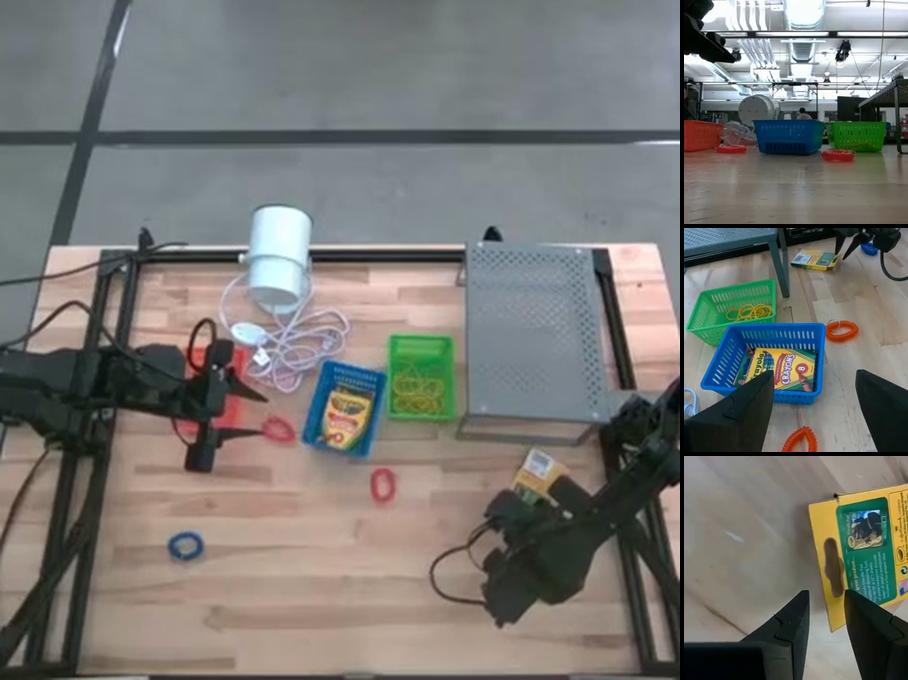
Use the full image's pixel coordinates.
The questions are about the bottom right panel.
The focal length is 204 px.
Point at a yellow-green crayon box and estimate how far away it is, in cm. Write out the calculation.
Position in the image: (894, 543)
Edges: (885, 488), (905, 597)
Size in the image = sqrt((905 - 885)^2 + (597 - 488)^2) = 111 px
Real size ≈ 7.0 cm
Distance = focal length * real size / size in the image = 204 * 7.0 / 111 = 12.9 cm
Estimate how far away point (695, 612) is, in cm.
9.8
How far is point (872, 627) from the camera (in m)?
0.070
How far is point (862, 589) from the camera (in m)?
0.118
